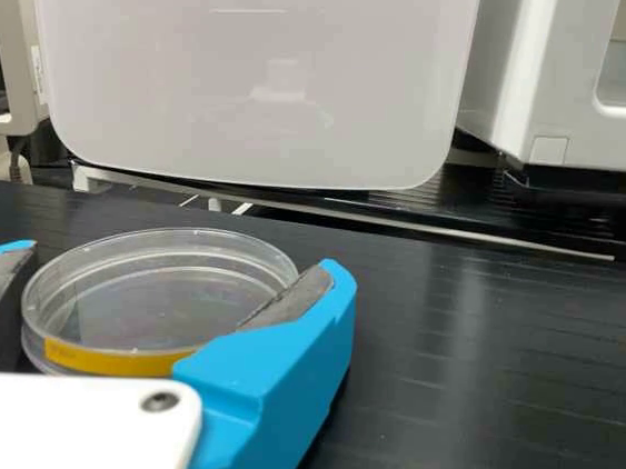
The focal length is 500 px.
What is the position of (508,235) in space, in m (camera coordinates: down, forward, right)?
(0.000, 0.327, 0.128)

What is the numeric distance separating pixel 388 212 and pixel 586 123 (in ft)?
0.427

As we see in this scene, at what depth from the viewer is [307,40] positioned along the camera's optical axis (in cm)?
31.2

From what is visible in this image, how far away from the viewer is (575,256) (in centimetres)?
31.9

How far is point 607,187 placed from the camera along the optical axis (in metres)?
0.301

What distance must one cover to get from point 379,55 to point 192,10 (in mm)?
122

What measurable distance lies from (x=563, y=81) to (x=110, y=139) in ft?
0.987

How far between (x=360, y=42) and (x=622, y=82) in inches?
14.61

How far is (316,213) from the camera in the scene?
0.362 m

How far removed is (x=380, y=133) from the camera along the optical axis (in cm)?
33.0

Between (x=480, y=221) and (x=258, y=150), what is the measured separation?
15.8 centimetres

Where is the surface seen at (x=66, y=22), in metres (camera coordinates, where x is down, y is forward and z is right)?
(-0.143, 0.339, -0.167)

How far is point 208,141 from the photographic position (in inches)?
13.87

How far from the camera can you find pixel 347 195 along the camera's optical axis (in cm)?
36.1

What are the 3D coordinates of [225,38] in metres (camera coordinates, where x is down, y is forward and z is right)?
(-0.126, 0.322, -0.056)

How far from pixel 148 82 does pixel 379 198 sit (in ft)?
0.588

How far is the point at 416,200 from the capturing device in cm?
35.6

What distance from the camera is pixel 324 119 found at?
330 mm
